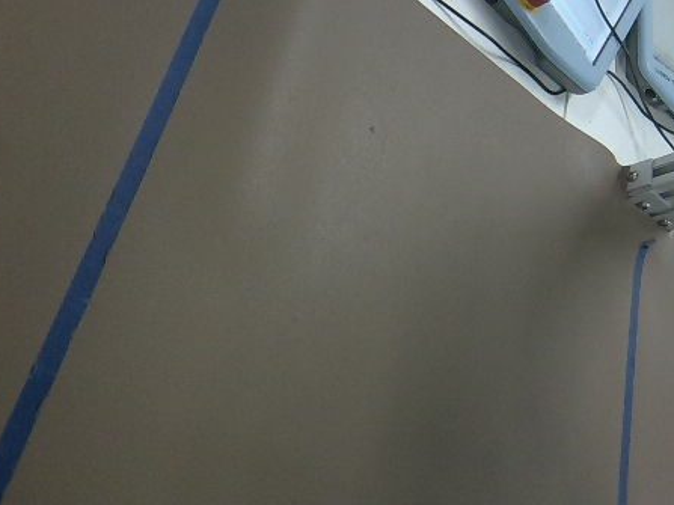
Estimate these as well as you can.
- sensor-to-point at (x=614, y=474) distance: 0.497m
- farther from lens, the point at (x=53, y=65) or the point at (x=594, y=235): the point at (x=594, y=235)
- farther from camera (the point at (x=646, y=119) vs the point at (x=560, y=442)): the point at (x=646, y=119)
- distance from the point at (x=53, y=65) to the point at (x=646, y=119): 0.733m
